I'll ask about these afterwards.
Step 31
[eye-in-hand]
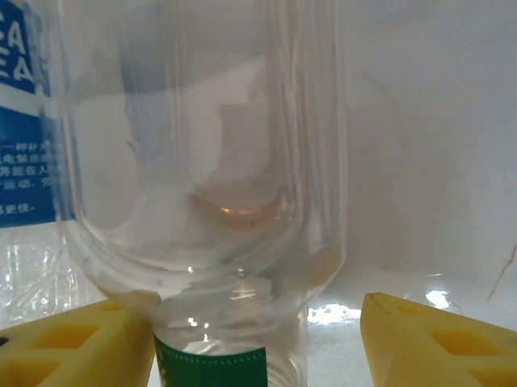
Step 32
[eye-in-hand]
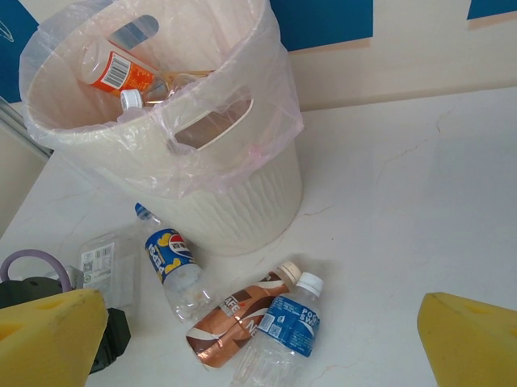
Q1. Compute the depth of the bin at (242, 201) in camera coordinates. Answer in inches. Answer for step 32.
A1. Around 14.3 inches.

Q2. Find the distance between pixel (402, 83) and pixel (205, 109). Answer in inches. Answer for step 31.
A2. Around 2.4 inches.

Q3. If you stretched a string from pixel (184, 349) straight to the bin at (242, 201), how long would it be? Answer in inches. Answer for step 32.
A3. Around 9.1 inches.

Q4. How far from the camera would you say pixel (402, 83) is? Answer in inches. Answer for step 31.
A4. Around 3.7 inches.

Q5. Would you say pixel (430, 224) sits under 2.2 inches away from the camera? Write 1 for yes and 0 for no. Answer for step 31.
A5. 0

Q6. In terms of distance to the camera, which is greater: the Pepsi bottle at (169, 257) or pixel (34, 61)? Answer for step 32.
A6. The Pepsi bottle at (169, 257).

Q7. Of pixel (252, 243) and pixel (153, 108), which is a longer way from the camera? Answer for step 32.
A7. Pixel (252, 243).

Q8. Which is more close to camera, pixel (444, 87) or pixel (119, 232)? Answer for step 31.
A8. Pixel (444, 87).

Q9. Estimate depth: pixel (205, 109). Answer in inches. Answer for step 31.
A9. Around 4.1 inches.

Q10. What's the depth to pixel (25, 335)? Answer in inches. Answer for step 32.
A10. Around 2.6 inches.

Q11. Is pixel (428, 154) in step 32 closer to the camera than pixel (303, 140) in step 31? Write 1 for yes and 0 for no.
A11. 0

